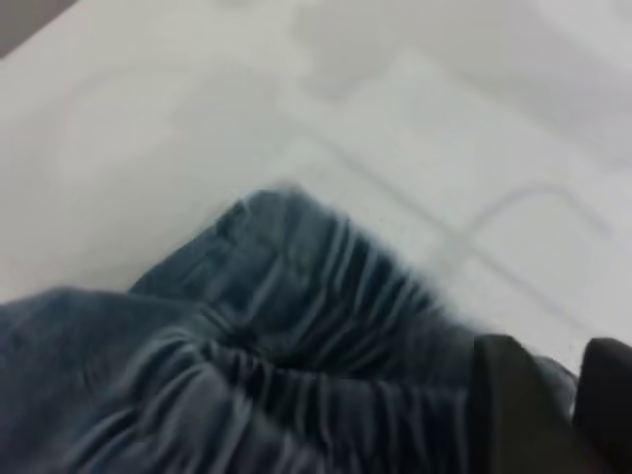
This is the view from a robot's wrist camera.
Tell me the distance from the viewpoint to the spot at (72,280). 280mm
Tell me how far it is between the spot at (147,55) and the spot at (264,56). 63mm
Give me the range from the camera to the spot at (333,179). 319mm
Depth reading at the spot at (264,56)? 340mm
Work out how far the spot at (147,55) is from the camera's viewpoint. 329mm
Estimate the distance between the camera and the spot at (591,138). 354mm
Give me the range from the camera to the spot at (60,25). 327mm
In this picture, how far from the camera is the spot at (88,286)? 280mm
